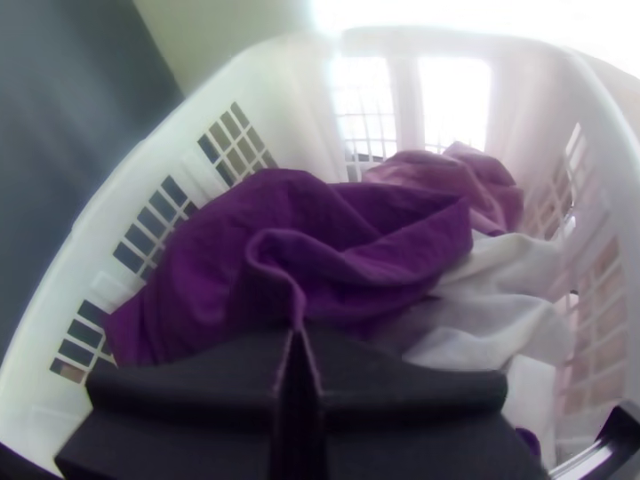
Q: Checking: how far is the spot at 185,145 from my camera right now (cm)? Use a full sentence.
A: The spot at 185,145 sits 27.8 centimetres from the camera.
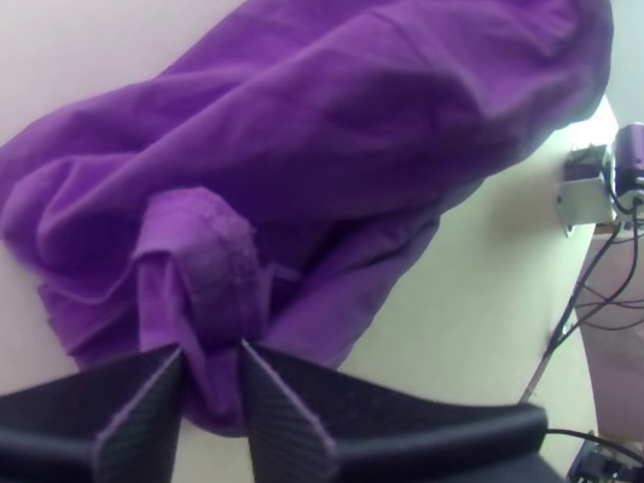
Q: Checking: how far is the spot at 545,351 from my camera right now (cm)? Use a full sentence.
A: The spot at 545,351 sits 39.6 centimetres from the camera.
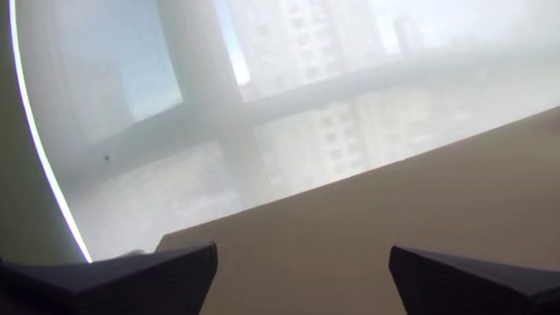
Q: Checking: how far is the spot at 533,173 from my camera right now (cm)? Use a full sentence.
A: The spot at 533,173 sits 31.4 centimetres from the camera.
